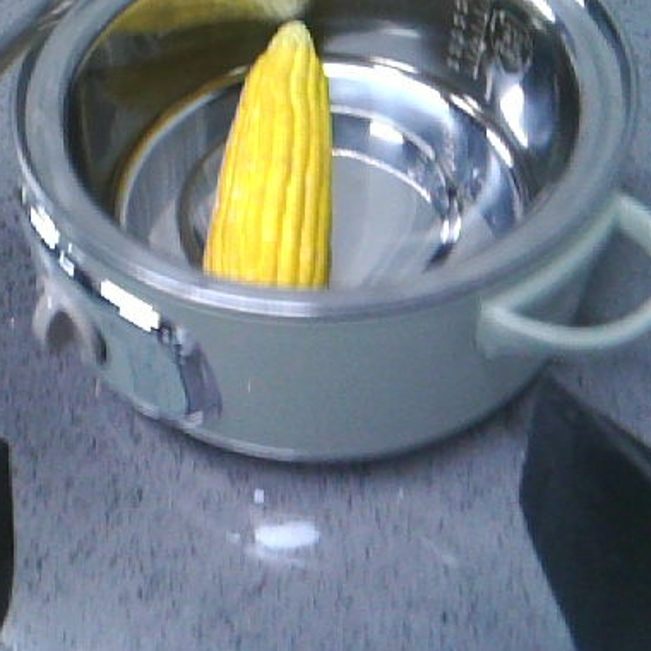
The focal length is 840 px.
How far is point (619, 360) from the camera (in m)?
0.392
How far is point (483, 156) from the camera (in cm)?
39.1
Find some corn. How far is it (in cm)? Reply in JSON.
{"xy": [271, 216], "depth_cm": 33.9}
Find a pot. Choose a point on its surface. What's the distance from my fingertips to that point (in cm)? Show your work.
Where the fingertips would meet: pixel (266, 466), depth ≈ 11.7 cm
Pot: pixel (480, 74), depth ≈ 39.4 cm
Ahead = object depth - fingertip depth = 39.4 - 11.7 = 27.7 cm
Right of the fingertips ≈ 10.7 cm
Down from the fingertips ≈ -10.7 cm
Straight-line distance = √(ahead² + right² + down²) = √(27.7² + 10.7² + (-10.7)²) = 31.6 cm
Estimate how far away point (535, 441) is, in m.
0.111
